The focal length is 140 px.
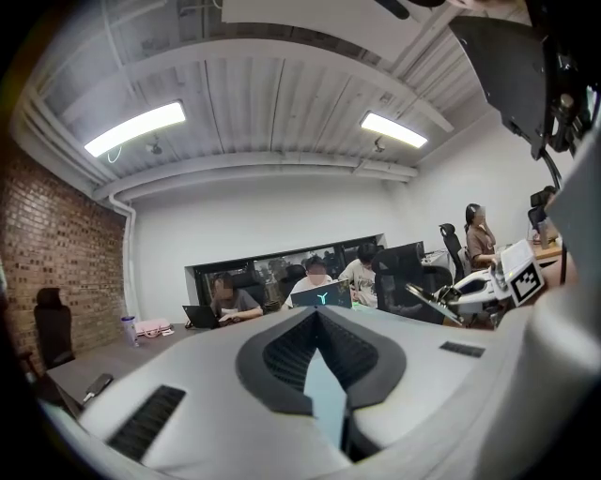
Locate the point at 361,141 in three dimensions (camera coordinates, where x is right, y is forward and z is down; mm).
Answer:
(872, 1841, -1512)

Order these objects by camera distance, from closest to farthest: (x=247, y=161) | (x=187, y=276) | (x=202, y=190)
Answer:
(x=247, y=161)
(x=187, y=276)
(x=202, y=190)

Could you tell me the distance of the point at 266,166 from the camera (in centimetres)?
155.6

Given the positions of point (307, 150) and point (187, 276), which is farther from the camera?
point (307, 150)

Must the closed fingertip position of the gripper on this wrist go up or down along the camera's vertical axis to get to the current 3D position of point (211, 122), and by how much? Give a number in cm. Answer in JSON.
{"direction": "up", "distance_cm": 131.9}

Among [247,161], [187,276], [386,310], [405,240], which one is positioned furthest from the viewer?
[405,240]

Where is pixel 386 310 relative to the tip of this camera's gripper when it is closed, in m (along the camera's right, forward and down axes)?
(0.471, 0.598, 0.367)

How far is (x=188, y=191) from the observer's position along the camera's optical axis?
1.701 metres

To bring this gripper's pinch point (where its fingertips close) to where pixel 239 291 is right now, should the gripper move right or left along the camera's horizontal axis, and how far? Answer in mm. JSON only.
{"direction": "left", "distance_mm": 645}

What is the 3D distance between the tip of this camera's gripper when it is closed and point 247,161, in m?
1.639

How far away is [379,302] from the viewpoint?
2.548ft

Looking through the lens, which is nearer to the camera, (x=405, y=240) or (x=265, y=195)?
(x=265, y=195)

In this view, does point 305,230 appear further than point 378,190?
No

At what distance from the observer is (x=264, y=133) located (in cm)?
148.8

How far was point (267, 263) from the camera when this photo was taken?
199.7cm

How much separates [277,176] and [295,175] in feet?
0.958

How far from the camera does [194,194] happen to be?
1731 millimetres

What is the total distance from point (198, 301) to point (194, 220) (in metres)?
1.140

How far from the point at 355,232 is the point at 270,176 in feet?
5.422

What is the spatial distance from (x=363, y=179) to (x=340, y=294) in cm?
254.5

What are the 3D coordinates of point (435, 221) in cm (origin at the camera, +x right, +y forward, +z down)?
(229.4, 195.5, -30.3)

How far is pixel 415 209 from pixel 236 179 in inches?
125.31

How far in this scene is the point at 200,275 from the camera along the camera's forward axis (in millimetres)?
1763

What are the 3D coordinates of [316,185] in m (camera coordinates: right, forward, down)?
(0.210, 2.263, -0.898)

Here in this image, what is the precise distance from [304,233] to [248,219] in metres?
0.837

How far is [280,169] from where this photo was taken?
5.292ft

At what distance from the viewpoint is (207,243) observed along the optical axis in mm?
1699
